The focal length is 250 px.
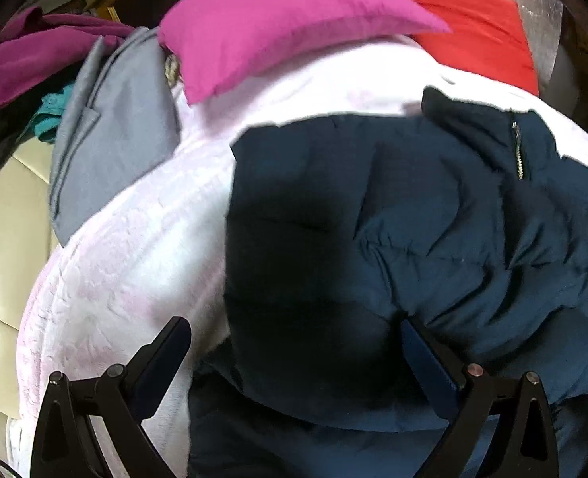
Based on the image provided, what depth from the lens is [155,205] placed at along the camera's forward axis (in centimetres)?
24.9

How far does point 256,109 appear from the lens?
0.310 m

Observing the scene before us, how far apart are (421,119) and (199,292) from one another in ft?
0.855

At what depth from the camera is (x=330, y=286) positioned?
11.3 cm

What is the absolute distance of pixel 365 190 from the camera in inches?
5.22

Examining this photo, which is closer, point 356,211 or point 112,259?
point 356,211

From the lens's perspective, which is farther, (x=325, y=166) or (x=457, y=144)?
(x=457, y=144)

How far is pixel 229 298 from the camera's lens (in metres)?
0.126

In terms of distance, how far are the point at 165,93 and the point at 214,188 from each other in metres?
0.237

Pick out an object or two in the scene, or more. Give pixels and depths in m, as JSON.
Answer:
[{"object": "dark navy quilted jacket", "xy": [432, 222], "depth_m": 0.115}, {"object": "pale pink fleece blanket", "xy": [133, 254], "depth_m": 0.213}]

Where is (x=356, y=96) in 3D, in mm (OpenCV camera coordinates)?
(86, -197, 287)

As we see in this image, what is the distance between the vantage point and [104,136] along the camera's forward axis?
0.271 meters

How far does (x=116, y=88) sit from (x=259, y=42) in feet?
0.940

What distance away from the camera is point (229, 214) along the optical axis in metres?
0.148

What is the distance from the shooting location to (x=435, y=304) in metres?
0.098

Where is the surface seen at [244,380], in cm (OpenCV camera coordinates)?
(-2.5, 7.0, 10.5)

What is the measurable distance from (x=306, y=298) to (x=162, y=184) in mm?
255

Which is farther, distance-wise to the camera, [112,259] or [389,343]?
[112,259]
